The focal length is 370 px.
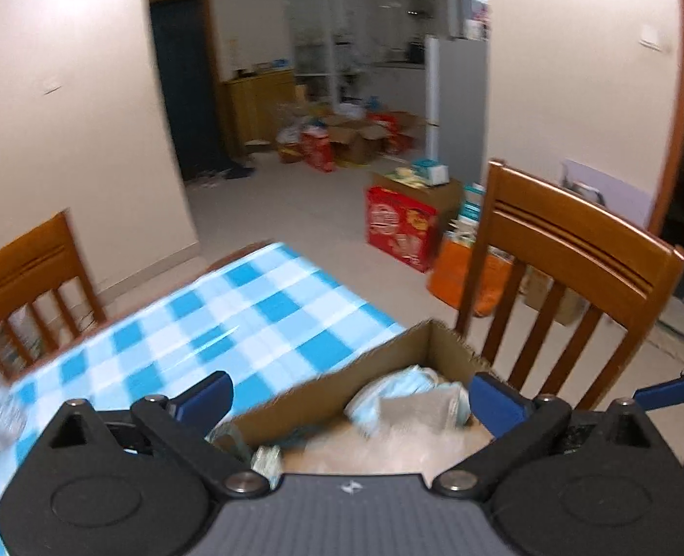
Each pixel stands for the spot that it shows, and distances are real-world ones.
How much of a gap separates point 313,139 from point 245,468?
309.8 centimetres

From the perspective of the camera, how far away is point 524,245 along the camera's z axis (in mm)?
570

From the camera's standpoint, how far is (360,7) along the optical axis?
3.54 m

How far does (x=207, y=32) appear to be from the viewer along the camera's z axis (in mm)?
2827

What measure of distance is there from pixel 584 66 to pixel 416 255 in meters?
1.19

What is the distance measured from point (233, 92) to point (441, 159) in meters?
2.22

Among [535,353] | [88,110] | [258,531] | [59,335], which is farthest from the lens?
[59,335]

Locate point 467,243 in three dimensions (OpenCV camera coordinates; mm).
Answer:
(517, -143, 1437)

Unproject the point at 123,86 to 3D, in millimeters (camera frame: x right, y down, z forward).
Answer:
(-1094, -960, 1382)

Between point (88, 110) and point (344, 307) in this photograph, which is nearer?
point (344, 307)

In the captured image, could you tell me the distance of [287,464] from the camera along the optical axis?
305 mm

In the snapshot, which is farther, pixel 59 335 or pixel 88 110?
pixel 59 335

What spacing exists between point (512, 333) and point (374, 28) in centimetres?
415.2

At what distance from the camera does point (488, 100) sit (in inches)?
55.37

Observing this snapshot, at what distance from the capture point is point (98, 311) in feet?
2.38

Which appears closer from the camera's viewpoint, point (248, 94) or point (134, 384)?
point (134, 384)

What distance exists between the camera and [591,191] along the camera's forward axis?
1187 millimetres

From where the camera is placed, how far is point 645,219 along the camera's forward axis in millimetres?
1060

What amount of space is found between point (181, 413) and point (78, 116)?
192.0cm

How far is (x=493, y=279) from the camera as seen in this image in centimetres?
141.5

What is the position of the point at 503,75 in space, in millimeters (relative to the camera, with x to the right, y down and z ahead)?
(692, -885, 1289)

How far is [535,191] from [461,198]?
3.976 feet

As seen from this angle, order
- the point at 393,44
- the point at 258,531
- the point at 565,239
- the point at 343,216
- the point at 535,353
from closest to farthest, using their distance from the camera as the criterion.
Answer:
the point at 258,531 < the point at 565,239 < the point at 535,353 < the point at 343,216 < the point at 393,44
